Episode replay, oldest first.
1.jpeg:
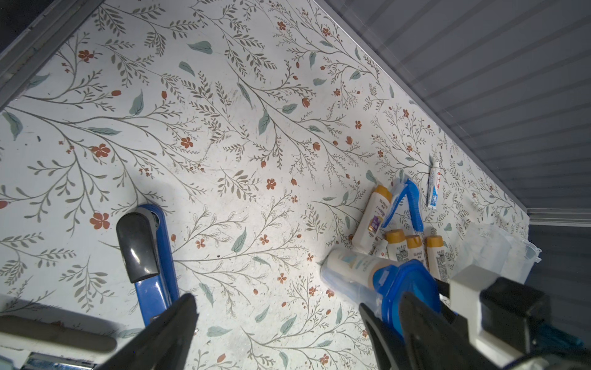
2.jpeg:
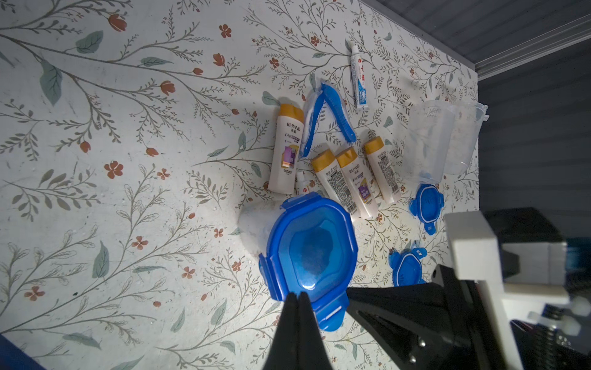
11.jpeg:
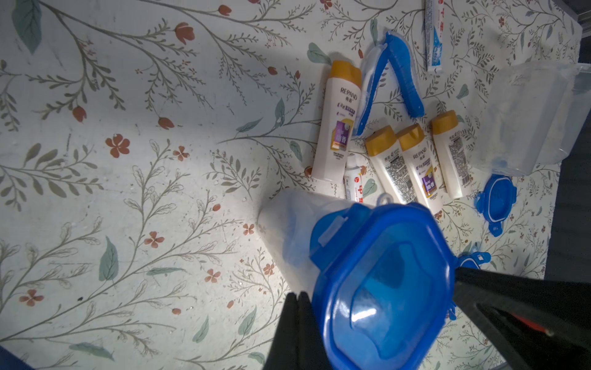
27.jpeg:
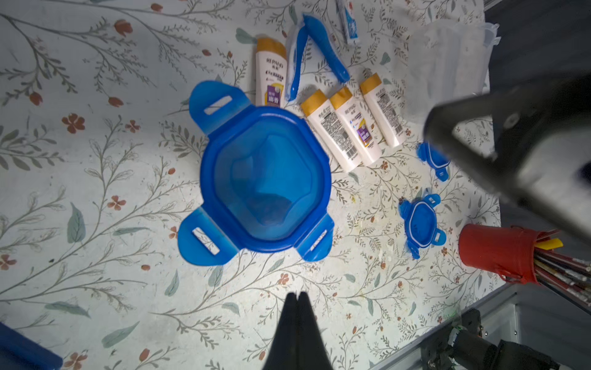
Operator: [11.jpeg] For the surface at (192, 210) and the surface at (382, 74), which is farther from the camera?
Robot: the surface at (382, 74)
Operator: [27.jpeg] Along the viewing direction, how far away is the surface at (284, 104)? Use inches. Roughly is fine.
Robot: about 11 inches
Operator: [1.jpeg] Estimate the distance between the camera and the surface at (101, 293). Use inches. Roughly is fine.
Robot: about 9 inches
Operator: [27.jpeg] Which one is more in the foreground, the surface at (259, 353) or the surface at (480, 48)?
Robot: the surface at (259, 353)
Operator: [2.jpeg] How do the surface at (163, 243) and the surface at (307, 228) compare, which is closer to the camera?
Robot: the surface at (307, 228)
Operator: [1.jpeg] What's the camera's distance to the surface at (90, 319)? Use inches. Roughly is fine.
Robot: about 9 inches
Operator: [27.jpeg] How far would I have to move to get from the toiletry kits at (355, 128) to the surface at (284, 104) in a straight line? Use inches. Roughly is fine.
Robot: about 4 inches
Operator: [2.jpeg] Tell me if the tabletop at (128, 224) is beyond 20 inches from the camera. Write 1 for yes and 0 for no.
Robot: 0
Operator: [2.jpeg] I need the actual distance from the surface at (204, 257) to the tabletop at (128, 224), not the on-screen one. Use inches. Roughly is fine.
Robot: about 4 inches
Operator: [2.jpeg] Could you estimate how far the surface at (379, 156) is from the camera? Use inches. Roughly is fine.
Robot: about 15 inches
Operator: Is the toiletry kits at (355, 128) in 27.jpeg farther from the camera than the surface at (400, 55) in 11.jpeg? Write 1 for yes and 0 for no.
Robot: 1
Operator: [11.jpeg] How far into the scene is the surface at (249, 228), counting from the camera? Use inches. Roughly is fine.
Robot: about 8 inches
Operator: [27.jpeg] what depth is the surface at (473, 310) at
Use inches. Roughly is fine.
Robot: about 18 inches
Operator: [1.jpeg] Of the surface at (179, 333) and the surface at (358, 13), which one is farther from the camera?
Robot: the surface at (358, 13)
